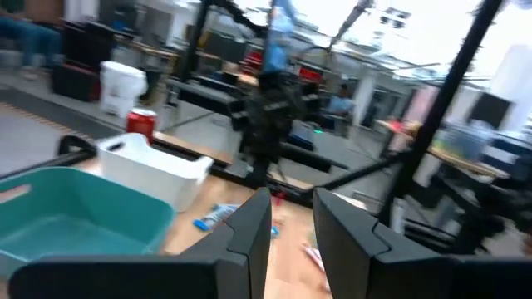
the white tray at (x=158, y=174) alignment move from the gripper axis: left 0.208 meters, down 0.146 meters
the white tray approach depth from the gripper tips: 0.341 meters
